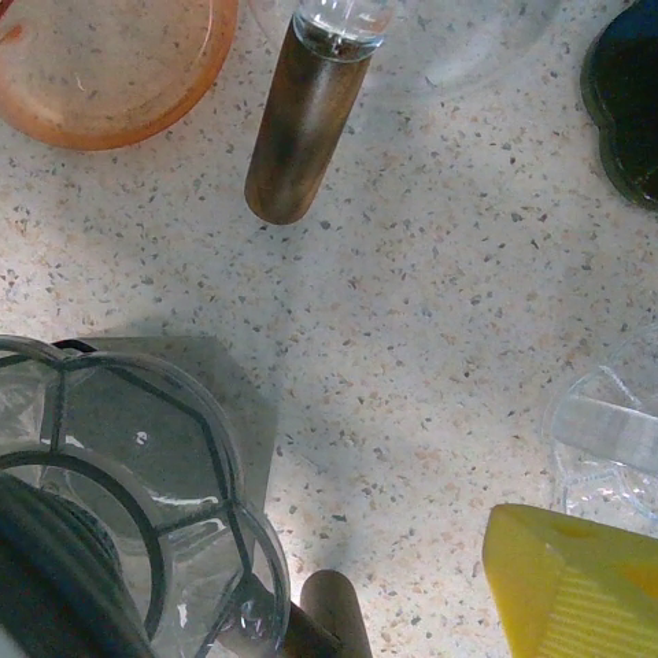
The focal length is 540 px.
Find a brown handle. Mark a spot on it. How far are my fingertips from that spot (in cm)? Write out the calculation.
Where the fingertips would meet: at (270, 533), depth ≈ 9.3 cm
Brown handle: at (313, 92), depth ≈ 12.4 cm
Forward = object depth - fingertip depth = 12.4 - 9.3 = 3.1 cm
Right of the fingertips ≈ 1.0 cm
Down from the fingertips ≈ -9.1 cm
Straight-line distance = √(forward² + right² + down²) = √(3.1² + 1.0² + (-9.1)²) = 9.7 cm
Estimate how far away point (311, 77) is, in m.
0.121
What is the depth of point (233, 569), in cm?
10.5
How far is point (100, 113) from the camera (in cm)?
20.3
